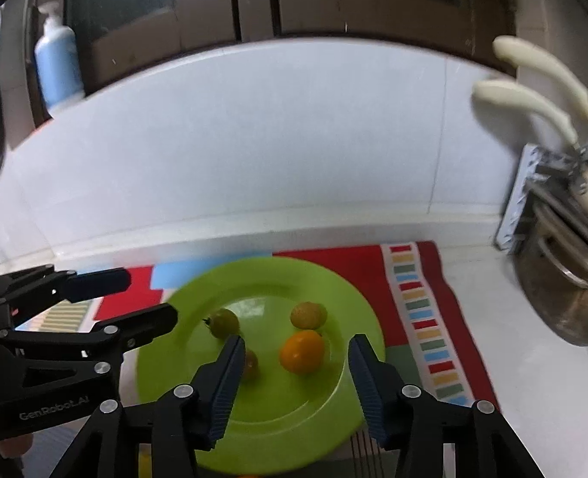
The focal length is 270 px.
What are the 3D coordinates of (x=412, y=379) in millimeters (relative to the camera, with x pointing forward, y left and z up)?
(183, -100, -115)

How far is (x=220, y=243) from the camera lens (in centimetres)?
30.8

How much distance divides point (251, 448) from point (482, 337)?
237 mm

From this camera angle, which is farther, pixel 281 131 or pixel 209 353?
pixel 281 131

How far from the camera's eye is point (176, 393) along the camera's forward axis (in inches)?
2.68

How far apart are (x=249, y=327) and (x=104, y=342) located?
0.161m

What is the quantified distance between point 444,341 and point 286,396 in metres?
0.155

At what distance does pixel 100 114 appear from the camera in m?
0.217

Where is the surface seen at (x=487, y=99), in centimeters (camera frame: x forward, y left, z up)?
(19.6, -20.2, 15.6)

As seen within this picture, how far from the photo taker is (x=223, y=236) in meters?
0.304

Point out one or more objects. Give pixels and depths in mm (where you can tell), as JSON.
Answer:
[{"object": "plate", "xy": [259, 438], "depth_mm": 147}, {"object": "colourful mat", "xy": [426, 317], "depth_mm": 233}, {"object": "orange fruit", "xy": [303, 352], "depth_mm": 182}, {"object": "blue soap dispenser", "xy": [57, 64]}]

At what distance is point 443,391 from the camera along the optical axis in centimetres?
16.7

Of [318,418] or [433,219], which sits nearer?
[318,418]

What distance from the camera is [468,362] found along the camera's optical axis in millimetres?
185

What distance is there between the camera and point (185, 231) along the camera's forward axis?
30.9 cm

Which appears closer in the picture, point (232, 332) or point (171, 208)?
point (232, 332)

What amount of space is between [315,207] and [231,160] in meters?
0.109

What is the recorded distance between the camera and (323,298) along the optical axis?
9.82 inches
